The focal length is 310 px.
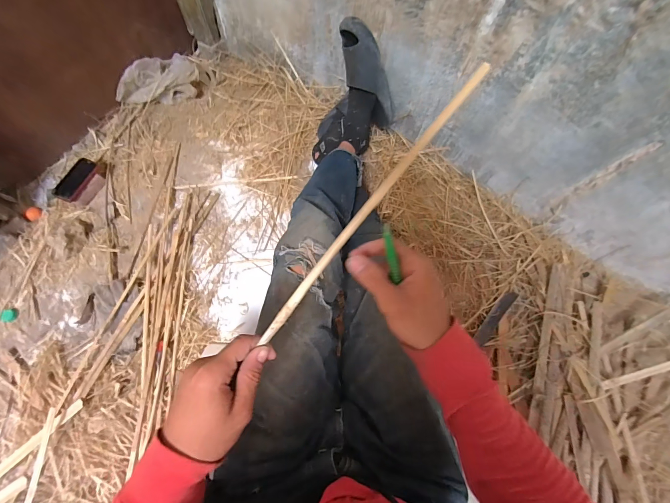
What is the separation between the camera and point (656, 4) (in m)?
0.498

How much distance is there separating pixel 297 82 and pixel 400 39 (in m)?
0.392

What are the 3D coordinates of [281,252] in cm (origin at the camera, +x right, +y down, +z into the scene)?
(-9.4, 0.2, 53.2)

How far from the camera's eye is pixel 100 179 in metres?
0.902

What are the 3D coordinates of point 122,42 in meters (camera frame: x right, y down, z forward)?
(-0.666, -0.655, 0.958)

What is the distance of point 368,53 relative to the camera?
0.743m

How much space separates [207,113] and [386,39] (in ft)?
2.077

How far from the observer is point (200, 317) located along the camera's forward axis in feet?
2.673

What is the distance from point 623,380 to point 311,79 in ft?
4.050

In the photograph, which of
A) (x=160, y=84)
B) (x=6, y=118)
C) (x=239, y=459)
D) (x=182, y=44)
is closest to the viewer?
(x=239, y=459)

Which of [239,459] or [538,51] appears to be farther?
[538,51]

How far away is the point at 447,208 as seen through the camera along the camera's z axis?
94.6 cm

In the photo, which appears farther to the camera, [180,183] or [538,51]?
[180,183]

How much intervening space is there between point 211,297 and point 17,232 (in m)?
0.572

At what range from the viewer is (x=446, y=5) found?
65.3 cm

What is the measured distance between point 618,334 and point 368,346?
822 millimetres

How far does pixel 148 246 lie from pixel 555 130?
3.595 feet

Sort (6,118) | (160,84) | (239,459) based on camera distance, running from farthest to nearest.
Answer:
(160,84)
(6,118)
(239,459)

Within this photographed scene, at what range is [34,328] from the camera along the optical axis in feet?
2.583

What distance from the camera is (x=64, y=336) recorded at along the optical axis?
784mm

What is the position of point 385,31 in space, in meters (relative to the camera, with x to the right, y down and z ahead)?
(0.127, -0.556, 0.774)

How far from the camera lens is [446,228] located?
3.041 ft

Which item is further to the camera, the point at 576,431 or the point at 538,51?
the point at 576,431
